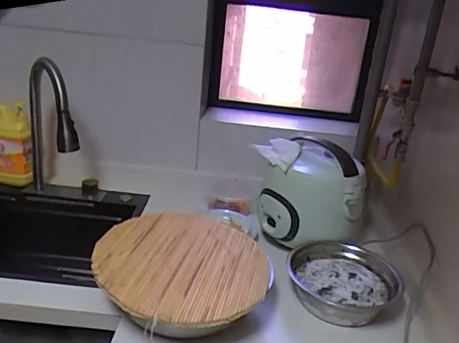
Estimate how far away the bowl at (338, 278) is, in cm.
91.1
